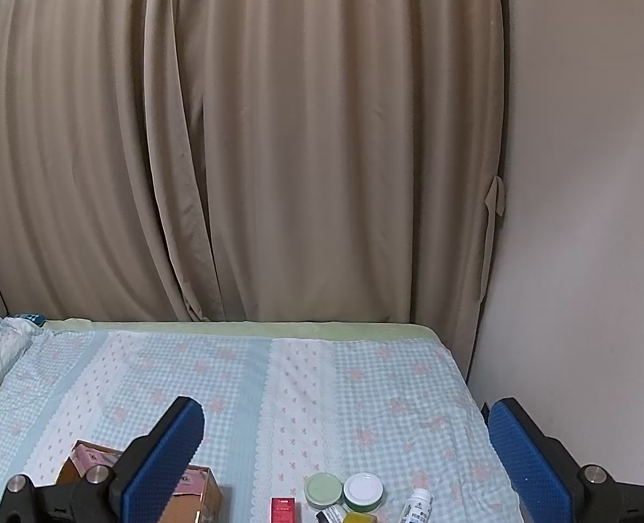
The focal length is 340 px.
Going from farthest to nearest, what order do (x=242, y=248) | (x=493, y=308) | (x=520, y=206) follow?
1. (x=242, y=248)
2. (x=493, y=308)
3. (x=520, y=206)

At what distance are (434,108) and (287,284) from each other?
2.148 ft

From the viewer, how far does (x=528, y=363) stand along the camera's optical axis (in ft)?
2.226

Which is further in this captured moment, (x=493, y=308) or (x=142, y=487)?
(x=493, y=308)

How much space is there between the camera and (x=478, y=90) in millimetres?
737

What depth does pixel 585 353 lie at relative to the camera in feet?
1.556

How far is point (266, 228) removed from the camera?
93.9 cm

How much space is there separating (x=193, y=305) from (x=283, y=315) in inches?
11.94

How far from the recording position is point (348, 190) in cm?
87.0

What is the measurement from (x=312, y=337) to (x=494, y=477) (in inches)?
23.57

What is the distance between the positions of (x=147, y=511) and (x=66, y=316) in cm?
144.0

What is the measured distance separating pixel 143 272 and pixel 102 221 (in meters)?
0.231

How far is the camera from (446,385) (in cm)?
73.3

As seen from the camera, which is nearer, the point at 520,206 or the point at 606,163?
the point at 606,163

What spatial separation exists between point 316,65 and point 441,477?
965 mm

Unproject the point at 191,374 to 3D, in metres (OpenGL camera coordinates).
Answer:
(-0.337, -0.279, -0.780)

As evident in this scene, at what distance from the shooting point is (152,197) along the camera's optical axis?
3.024 feet

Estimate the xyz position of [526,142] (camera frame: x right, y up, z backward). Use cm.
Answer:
(48.3, 30.3, -67.0)

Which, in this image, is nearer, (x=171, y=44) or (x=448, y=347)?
(x=171, y=44)

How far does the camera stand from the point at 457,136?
2.658 ft

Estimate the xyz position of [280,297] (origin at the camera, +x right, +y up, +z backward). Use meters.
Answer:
(-0.125, -0.109, -1.019)

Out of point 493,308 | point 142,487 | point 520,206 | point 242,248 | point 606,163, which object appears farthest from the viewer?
point 242,248

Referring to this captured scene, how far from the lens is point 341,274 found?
37.96 inches
